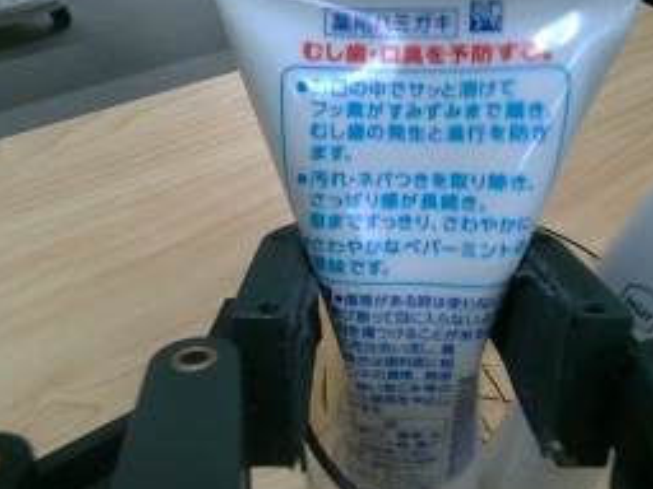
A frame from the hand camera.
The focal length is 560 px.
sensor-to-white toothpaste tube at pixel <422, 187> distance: 7.9 cm
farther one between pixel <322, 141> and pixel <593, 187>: pixel <593, 187>
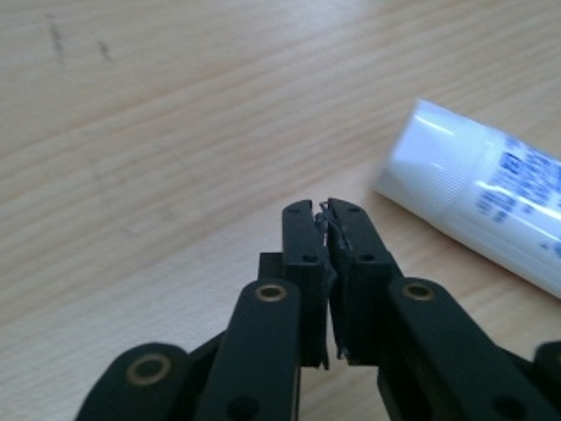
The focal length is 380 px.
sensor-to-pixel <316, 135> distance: 17.0 cm
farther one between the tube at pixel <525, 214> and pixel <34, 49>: pixel <34, 49>
